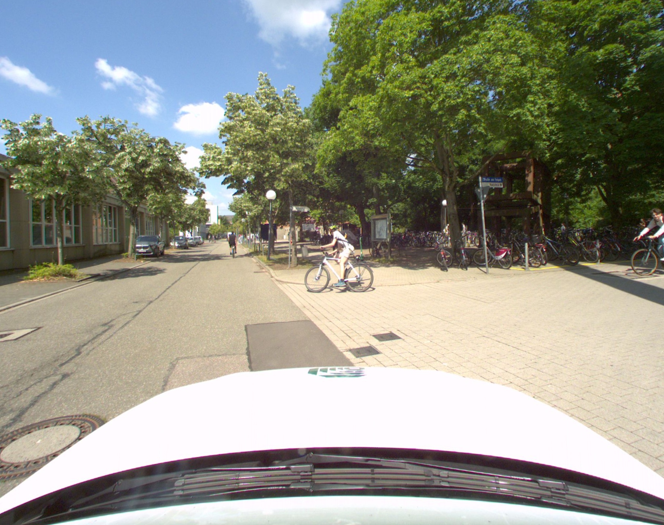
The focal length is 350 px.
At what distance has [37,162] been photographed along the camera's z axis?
11388mm

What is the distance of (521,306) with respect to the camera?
6.53 meters

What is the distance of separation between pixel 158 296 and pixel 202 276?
14.7ft

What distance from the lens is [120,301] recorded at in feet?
27.4

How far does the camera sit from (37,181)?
37.1 ft

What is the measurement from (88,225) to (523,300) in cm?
2539

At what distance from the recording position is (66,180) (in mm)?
11871

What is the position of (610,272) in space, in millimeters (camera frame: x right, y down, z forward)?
(7737, 257, 9767)

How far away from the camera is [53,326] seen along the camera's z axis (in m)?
6.24

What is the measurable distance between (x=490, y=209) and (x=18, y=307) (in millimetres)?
17968

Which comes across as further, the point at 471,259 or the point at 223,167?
the point at 223,167

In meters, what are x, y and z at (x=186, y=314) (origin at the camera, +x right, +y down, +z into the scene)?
(-2.78, 0.96, 6.77)

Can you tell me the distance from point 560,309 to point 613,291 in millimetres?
2253

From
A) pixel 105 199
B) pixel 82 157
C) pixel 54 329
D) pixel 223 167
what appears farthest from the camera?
pixel 223 167

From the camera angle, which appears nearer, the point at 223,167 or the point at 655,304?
the point at 655,304

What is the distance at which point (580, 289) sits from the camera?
7.65m

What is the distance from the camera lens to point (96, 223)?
25.2m

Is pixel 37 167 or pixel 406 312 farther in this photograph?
pixel 37 167

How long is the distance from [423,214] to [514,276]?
37.0 meters

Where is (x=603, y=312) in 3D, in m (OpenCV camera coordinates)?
(4.48, 0.81, 5.86)

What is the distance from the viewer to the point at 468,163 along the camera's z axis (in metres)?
36.5

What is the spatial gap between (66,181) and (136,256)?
36.1 feet

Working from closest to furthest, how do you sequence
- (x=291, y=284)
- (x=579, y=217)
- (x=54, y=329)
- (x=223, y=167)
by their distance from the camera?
(x=54, y=329), (x=291, y=284), (x=223, y=167), (x=579, y=217)
